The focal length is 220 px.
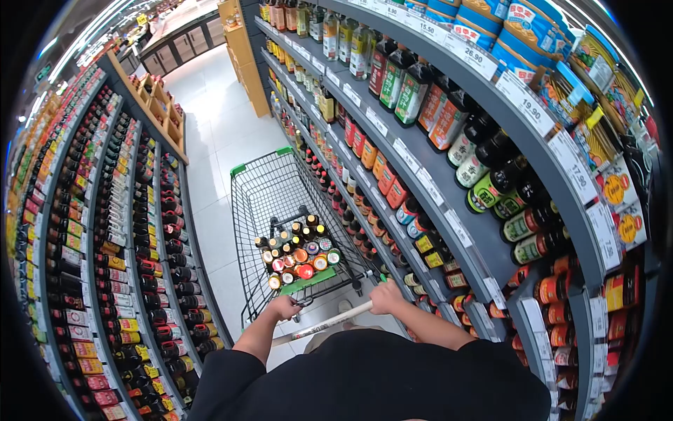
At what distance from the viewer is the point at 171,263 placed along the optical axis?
3.908ft

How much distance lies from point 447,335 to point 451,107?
0.52 m

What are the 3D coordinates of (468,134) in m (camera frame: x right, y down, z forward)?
(0.326, -0.180, 0.444)

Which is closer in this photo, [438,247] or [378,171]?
[438,247]

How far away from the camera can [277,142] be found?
2263 mm

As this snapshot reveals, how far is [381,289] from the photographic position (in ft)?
2.04

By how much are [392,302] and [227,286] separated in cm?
151.7

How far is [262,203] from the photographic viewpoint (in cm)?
127.1

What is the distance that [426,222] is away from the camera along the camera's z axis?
0.65 meters

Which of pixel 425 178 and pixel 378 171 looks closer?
pixel 425 178

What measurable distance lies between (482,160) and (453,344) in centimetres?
41.1

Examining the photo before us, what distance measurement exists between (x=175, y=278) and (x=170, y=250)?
211 millimetres

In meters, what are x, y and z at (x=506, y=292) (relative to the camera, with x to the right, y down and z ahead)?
(0.528, 0.267, 0.481)

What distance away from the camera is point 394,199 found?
30.89 inches

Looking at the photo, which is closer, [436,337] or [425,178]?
[436,337]

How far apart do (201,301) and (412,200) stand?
1.58m

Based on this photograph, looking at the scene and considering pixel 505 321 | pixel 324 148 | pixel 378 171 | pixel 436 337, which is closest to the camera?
pixel 436 337

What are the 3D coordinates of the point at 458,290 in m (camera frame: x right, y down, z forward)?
(0.473, 0.329, 0.705)

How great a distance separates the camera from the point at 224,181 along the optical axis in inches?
75.36

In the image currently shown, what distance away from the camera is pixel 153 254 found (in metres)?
1.01

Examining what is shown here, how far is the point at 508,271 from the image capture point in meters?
0.43

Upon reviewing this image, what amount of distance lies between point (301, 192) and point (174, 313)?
114.4cm

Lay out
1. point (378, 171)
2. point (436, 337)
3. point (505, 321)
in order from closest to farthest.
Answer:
point (436, 337) < point (505, 321) < point (378, 171)
